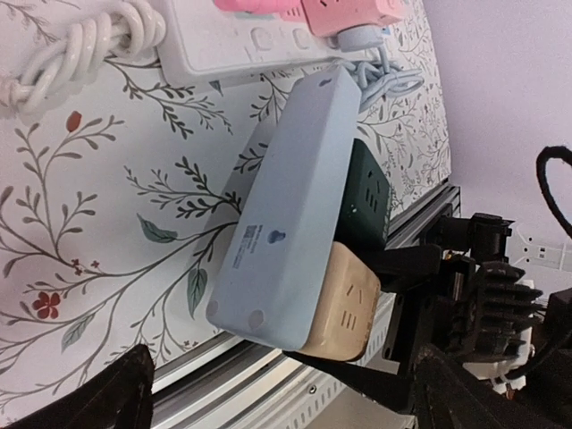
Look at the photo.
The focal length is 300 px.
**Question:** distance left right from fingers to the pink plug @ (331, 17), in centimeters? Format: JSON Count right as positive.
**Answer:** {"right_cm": 3.4}

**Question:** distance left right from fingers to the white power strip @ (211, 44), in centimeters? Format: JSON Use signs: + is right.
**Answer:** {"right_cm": -4.1}

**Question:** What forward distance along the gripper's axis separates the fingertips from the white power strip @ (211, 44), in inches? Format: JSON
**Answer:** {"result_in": 4.5}

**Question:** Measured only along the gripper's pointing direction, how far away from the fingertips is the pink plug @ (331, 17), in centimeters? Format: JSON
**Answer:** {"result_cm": 17.0}

